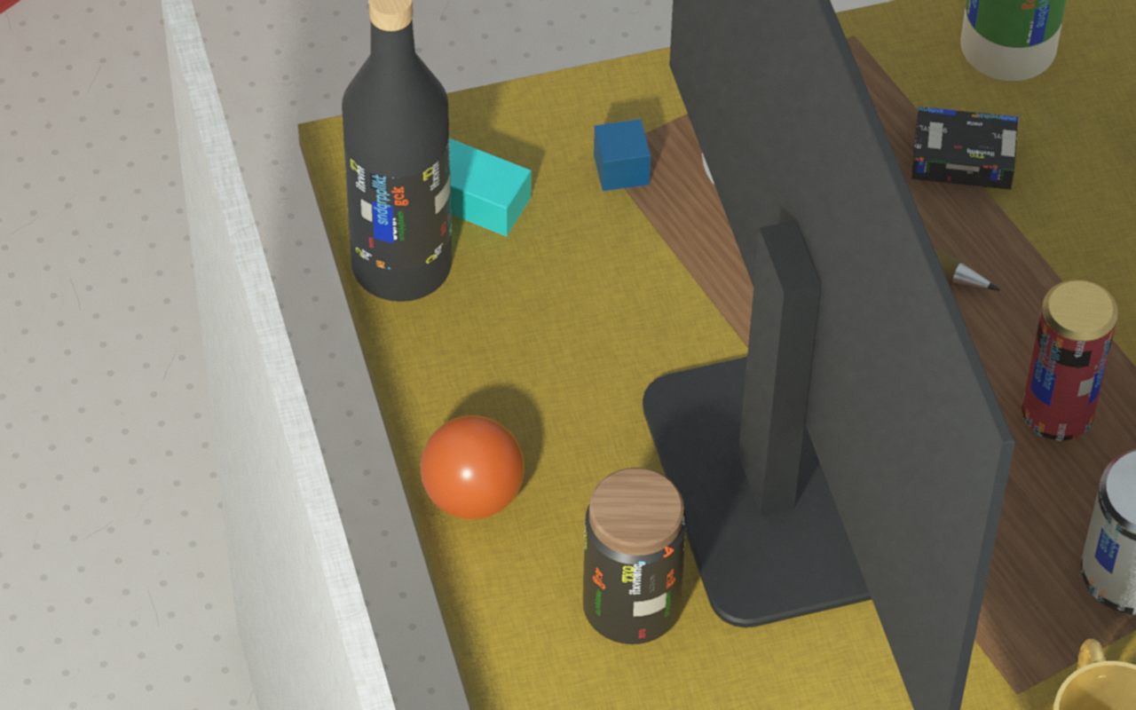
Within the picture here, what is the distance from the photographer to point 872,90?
2.819 m

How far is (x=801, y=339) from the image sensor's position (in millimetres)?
2407

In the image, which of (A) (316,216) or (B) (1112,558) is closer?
(B) (1112,558)

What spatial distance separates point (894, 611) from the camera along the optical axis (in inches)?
92.97

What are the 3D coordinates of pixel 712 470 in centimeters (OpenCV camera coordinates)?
(10.4, 8.3, 259.9)

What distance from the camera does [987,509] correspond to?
208.9 cm

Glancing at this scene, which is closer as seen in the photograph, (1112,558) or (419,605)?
(1112,558)

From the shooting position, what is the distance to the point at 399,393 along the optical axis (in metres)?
2.648

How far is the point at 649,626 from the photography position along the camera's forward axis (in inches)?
98.55

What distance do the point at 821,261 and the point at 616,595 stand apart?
0.942 ft

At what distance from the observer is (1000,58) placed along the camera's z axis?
9.210 ft

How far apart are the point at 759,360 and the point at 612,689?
0.251 m

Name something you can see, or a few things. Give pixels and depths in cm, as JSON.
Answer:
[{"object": "can", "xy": [1068, 359], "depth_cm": 254.3}, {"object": "ball", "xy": [472, 467], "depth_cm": 253.0}]

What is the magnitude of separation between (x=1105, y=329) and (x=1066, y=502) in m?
0.145

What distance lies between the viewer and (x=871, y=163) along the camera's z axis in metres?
2.175

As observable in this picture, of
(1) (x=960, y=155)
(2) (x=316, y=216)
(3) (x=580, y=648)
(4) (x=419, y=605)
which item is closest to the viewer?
(3) (x=580, y=648)

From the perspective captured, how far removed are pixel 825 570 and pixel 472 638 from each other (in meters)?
0.255

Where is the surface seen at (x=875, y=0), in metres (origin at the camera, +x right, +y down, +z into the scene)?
(0.327, -0.377, 3.837)
